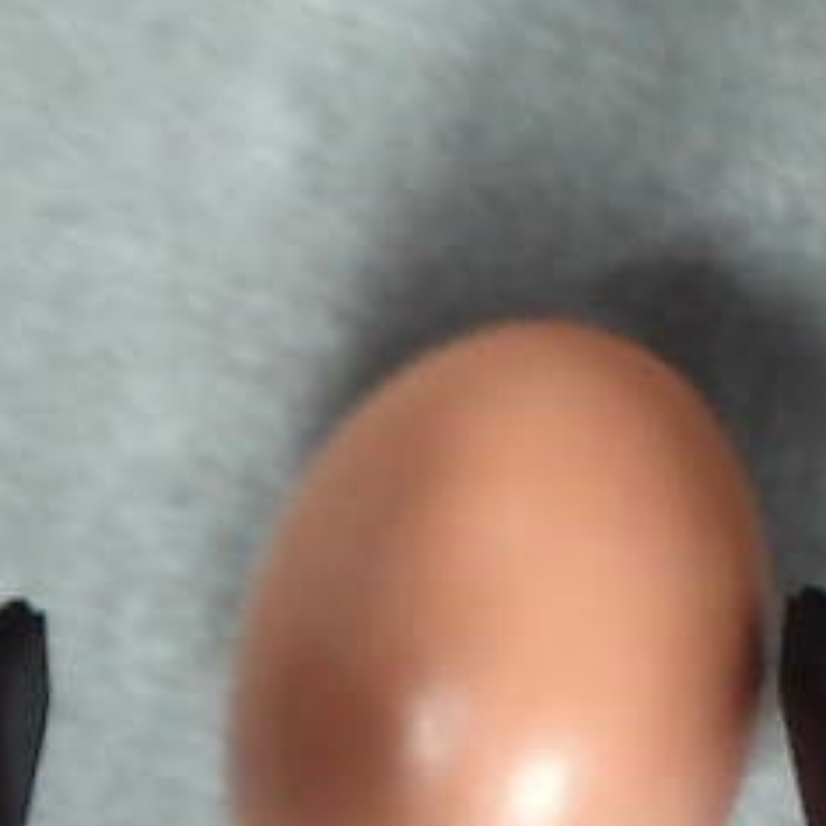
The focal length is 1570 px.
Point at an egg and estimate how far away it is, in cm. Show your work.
Location: (505, 621)
Edges: (241, 633), (745, 738)
Span in the image = √((745 - 241)² + (738 - 633)²) = 515 px
Real span ≈ 4.1 cm
Depth = focal length × real span / span in the image = 1570 × 4.1 / 515 = 12.5 cm
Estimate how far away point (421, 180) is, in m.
0.157
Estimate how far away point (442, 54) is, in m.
0.157
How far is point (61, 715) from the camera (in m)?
0.160
